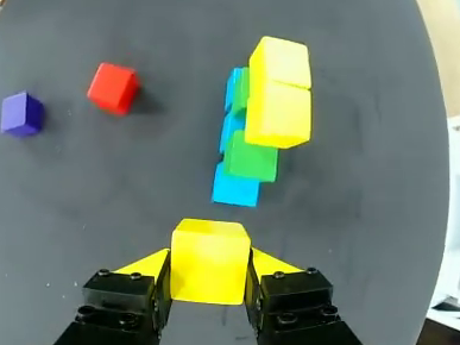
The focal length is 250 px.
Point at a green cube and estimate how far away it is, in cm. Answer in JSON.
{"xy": [254, 162], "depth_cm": 15.4}
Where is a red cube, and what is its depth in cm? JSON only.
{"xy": [115, 85], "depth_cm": 17.7}
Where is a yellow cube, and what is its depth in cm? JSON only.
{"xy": [207, 249], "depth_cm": 9.7}
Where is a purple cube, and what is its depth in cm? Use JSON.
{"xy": [23, 112], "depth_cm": 16.2}
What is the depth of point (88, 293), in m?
0.066
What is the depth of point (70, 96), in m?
0.199
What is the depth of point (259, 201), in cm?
21.2
